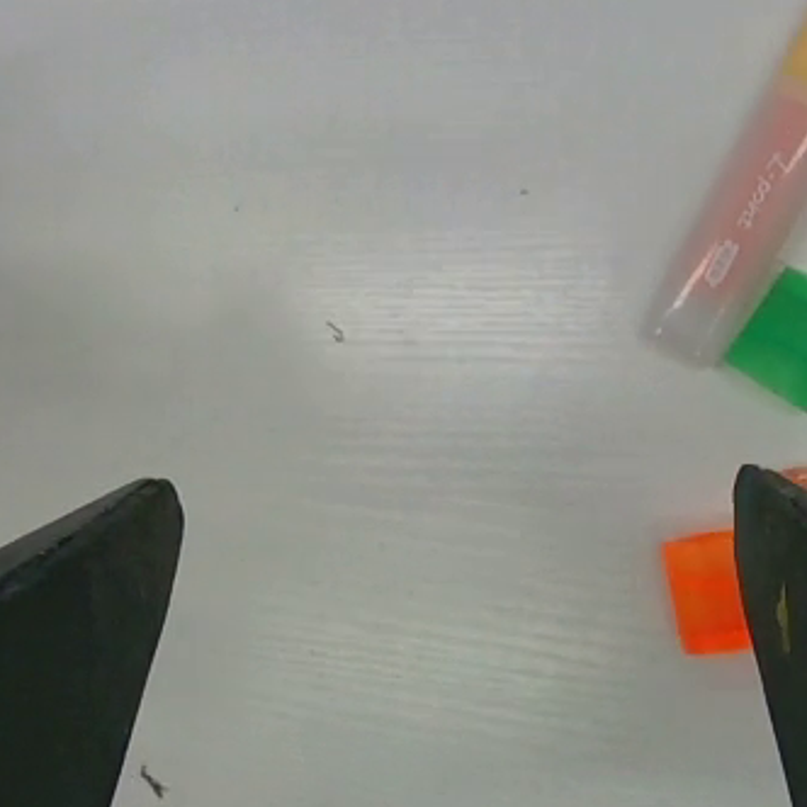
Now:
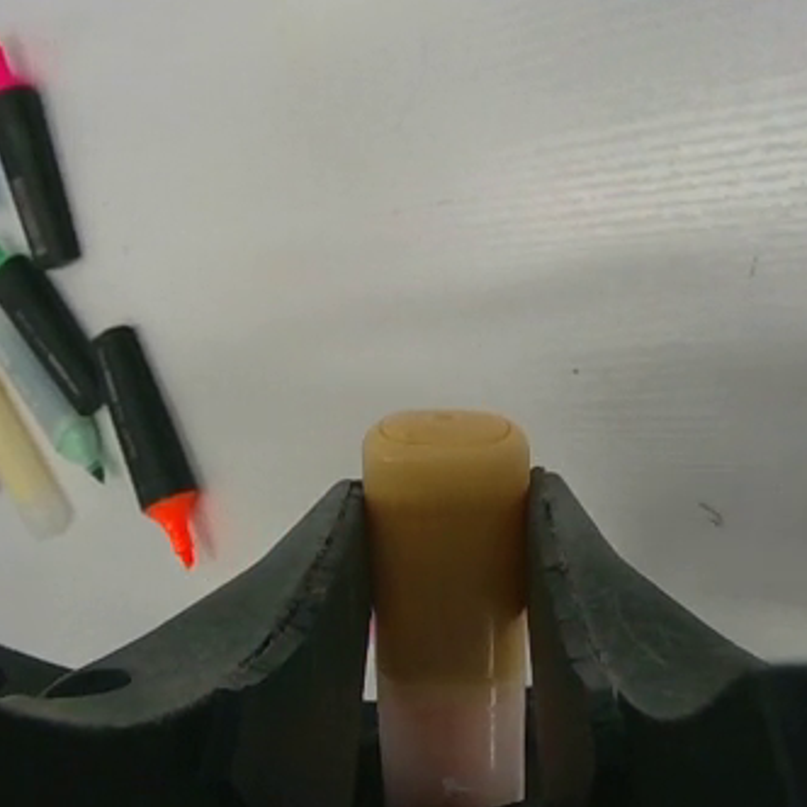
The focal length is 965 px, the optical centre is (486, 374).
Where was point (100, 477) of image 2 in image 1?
out of view
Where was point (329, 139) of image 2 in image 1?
[26, 3]
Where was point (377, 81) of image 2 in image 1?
out of view
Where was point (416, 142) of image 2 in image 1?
[111, 14]
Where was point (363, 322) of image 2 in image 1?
[28, 172]
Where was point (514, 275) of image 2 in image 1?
[181, 135]
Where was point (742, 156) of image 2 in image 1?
[383, 49]
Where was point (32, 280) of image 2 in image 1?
out of view
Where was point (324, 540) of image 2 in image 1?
on the gripper
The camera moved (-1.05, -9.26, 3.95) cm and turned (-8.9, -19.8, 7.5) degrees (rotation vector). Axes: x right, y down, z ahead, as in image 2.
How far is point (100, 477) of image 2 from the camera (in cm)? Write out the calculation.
Match in image 1: out of view, so can't triangulate
Depth by eye ≈ 41.2 cm
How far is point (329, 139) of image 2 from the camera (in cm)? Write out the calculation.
Match in image 1: (26, 3)
Lens distortion: small
With the camera's turn undone = (26, 3) rotated by (8.9, 19.8, -7.5) degrees = (322, -90)
Parallax in y = -90 - 139 = -229 px
Pixels from centre = -90 - 374 = -464 px
Depth = (focal length · move down - pixels from centre · move ahead) / parallax = (965 · (-9.26) - (-464) · 3.95) / (-229) = (-8935.9 - (-1832.8)) / (-229) = -7103.1 / (-229) = 31.0 cm
